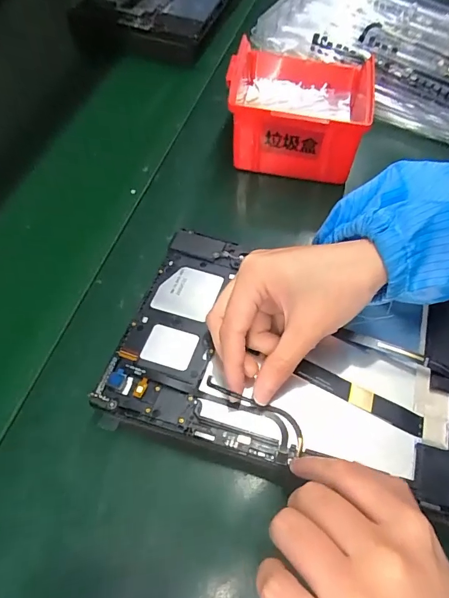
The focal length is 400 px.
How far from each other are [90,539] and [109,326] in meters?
0.144

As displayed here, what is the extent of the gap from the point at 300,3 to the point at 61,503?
0.578 m

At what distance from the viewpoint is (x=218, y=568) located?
8.32 inches

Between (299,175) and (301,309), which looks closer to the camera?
(301,309)

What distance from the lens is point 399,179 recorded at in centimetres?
26.7

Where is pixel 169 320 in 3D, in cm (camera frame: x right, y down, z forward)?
(-3.5, 1.9, 28.2)

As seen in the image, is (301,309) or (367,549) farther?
(301,309)

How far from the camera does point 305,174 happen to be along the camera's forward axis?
0.391 meters

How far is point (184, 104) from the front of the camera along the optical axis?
1.566 feet

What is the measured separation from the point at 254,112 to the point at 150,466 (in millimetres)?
290

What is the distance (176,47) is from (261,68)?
12.6 cm

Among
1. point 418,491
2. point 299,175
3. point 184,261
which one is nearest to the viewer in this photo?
point 418,491

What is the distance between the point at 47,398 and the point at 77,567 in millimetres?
107

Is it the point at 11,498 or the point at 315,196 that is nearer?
the point at 11,498

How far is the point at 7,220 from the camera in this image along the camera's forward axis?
38.0 centimetres

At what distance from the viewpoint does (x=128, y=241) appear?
0.354 meters

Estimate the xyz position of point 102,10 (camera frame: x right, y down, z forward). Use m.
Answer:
(-0.134, -0.325, 0.514)

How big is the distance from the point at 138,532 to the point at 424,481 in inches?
6.71

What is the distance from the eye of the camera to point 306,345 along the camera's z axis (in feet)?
0.750

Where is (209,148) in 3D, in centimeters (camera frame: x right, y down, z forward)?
(-1.0, -14.4, 41.5)

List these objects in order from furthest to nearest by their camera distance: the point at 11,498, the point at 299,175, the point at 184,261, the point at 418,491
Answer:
the point at 299,175, the point at 184,261, the point at 11,498, the point at 418,491

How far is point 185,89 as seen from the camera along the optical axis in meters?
0.486

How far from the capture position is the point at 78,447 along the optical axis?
25.3 centimetres
